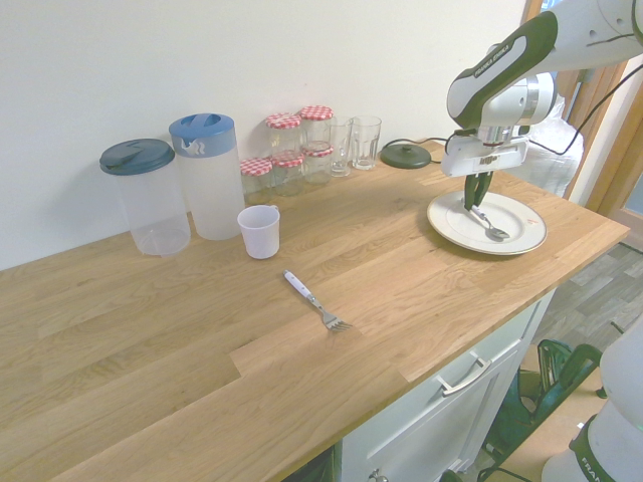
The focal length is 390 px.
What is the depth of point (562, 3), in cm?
48.5
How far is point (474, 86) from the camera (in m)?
0.63
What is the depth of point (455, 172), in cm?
82.2
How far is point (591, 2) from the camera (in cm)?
44.8
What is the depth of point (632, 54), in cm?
46.4
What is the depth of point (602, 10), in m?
0.44
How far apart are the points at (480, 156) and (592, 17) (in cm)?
38.2
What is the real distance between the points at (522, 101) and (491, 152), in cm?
18.5
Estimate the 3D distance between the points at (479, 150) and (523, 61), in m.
0.30
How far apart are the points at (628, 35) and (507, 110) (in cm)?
22.5
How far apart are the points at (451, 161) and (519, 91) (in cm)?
18.8
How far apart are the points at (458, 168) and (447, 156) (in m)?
0.04
